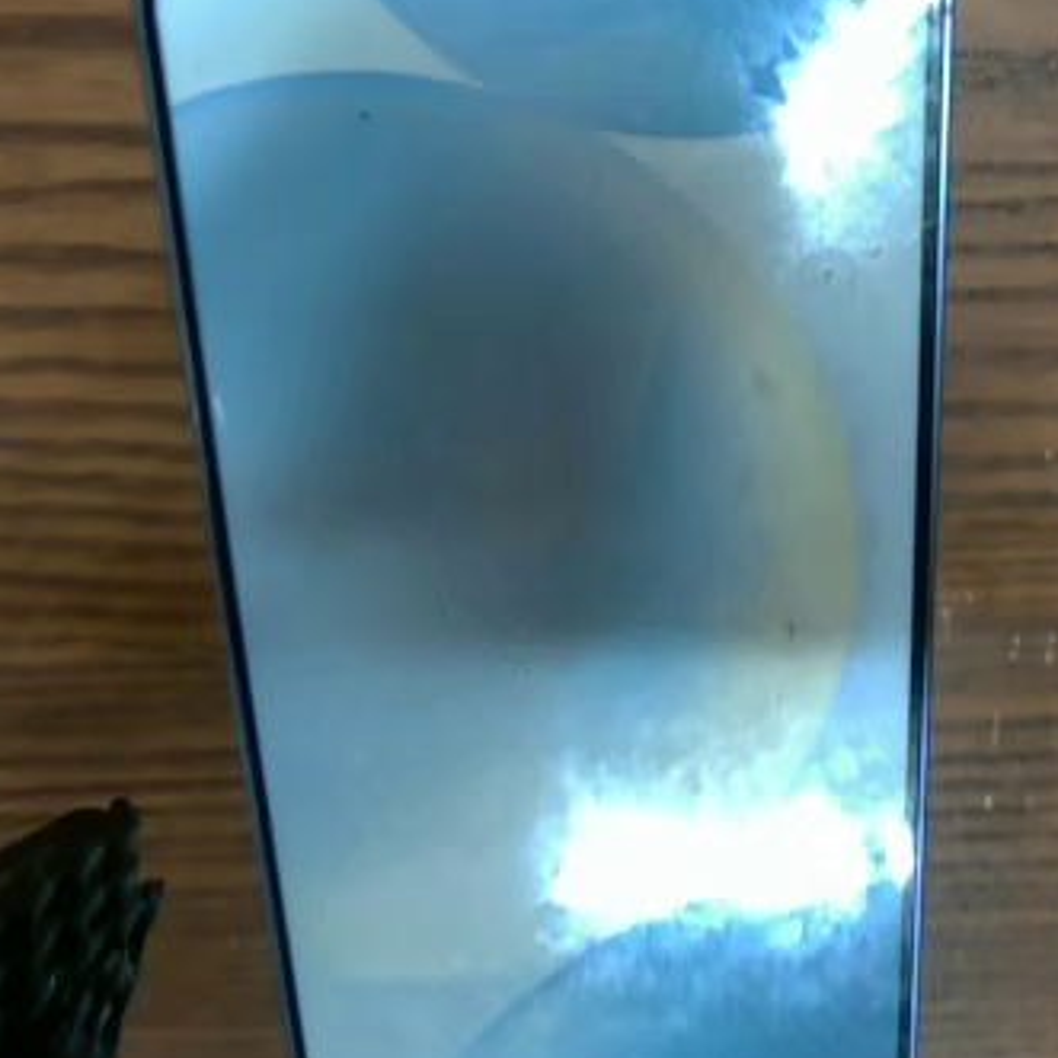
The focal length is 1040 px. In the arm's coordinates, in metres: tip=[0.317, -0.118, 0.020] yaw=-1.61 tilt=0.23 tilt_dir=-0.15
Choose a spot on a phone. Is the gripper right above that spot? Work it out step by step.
Phone: at (554, 177)
Going straight down, the gripper lands at: (624, 736)
Error right in the picture: about -0.007 m
Error up in the picture: about 0.063 m
Picture right, in the arm's axes = (cos(yaw), sin(yaw)) = (cos(-1.61), sin(-1.61)) = (-0.039, -0.999)
Picture up, in the arm's axes = (-sin(yaw), cos(yaw)) = (0.999, -0.039)
Move = error right * picture right + error up * picture up = -0.007 * (-0.039, -0.999) + 0.063 * (0.999, -0.039) = (0.063, 0.005) m
Goal = tip + move = (0.317, -0.118) + (0.063, 0.005) = (0.380, -0.113) m
Length of the move = sqrt(0.063^2 + 0.005^2) = 0.063 m
Lined up (within 0.02 m)? 0.063 >= 0.02, so no
